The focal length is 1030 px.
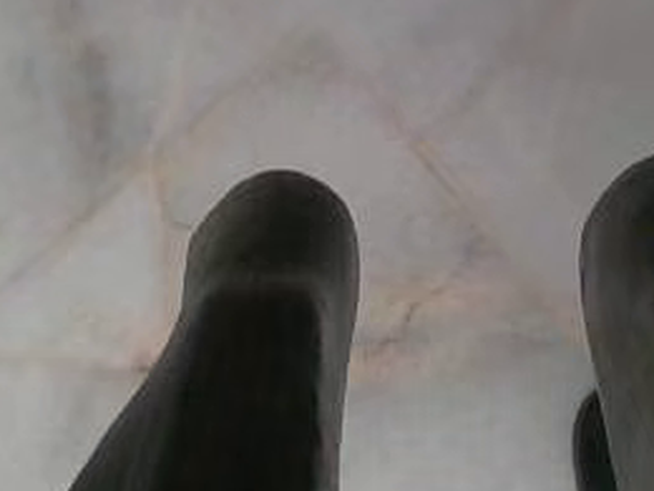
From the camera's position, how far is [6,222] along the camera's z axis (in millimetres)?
679

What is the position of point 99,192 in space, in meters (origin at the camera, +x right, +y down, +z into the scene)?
(-0.144, -0.034, 0.667)

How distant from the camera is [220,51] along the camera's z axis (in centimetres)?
65.3

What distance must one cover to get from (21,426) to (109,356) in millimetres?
73

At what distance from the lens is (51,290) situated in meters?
0.67

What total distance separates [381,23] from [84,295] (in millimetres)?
254

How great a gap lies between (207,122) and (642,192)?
57.6cm

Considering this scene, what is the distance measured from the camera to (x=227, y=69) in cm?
65.2

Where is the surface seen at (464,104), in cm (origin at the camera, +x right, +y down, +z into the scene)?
(8.4, -8.6, 62.5)

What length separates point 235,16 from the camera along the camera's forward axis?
0.65m

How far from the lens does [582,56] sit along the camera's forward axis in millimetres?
613

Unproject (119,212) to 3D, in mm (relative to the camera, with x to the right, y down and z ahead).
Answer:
(-130, -21, 664)

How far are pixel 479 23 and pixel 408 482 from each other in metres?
0.28

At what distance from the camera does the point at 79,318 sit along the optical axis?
0.67 m

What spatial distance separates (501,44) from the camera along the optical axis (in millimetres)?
621

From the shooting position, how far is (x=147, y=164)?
2.168ft
